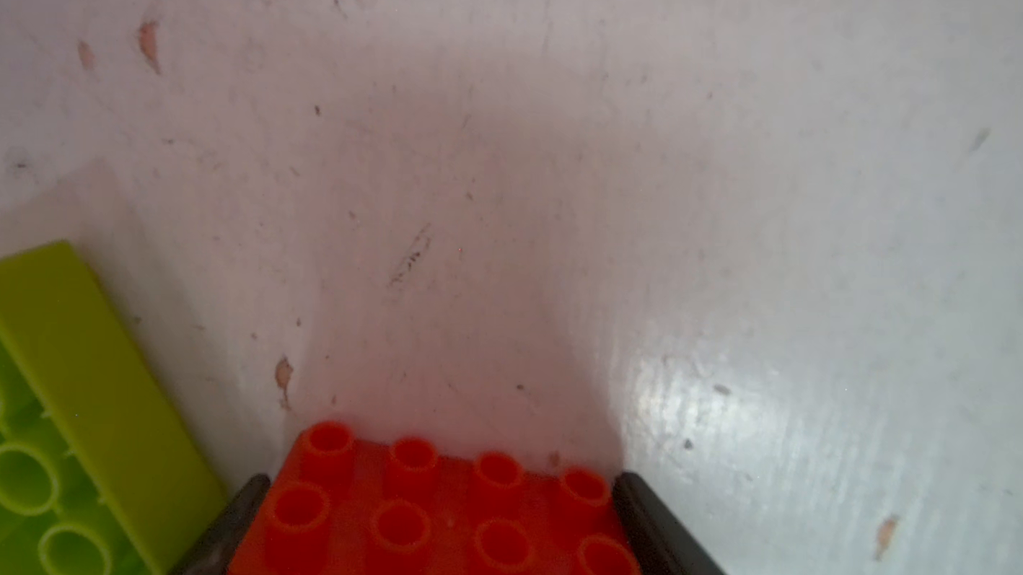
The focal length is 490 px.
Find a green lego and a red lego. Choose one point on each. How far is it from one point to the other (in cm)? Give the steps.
Green lego: at (2, 386), depth ≈ 8.0 cm
Red lego: at (344, 563), depth ≈ 7.3 cm
Offset across the image ≈ 6.2 cm
Depth offset = 8.0 − 7.3 = 0.7 cm
Total distance = √(offset across the image² + depth offset²) = √(6.2² + 0.7²) = 6.2 cm
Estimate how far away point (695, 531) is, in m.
0.10
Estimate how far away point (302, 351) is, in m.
0.10
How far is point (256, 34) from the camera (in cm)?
8.4
